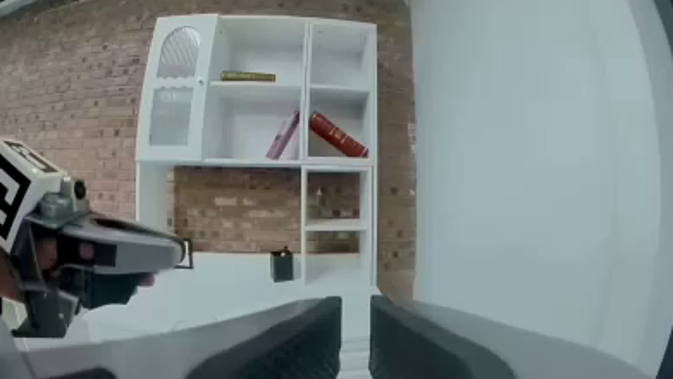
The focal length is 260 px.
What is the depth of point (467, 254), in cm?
92.3
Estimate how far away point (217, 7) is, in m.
1.24
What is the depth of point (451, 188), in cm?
105.2
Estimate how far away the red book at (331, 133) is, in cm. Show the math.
Physical span ≈ 27.0 cm
Endpoints: (310, 117), (362, 156)
Span in the image = √((362 − 310)² + (156 − 117)²) = 65 px
Depth = focal length × physical span ÷ span in the image = 260 × 27.0 ÷ 65 = 108.0 cm
